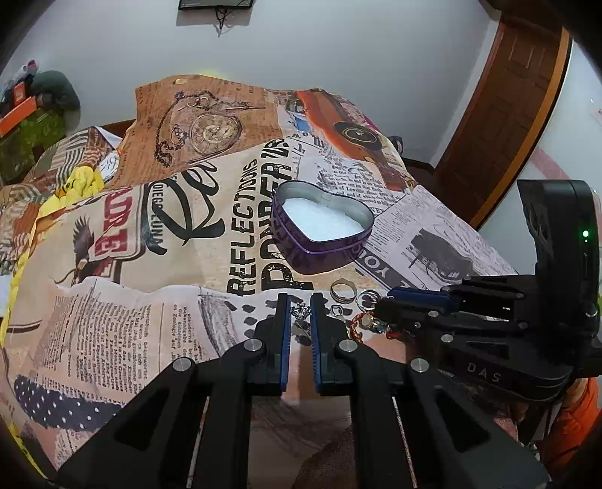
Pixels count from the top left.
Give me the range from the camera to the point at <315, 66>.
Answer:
111.7cm
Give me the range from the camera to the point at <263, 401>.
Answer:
10.3cm
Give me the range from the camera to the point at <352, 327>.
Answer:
15.5cm
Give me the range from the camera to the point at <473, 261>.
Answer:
25.3cm
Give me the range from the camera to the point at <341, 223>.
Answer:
21.7cm
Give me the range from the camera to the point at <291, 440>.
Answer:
8.8cm
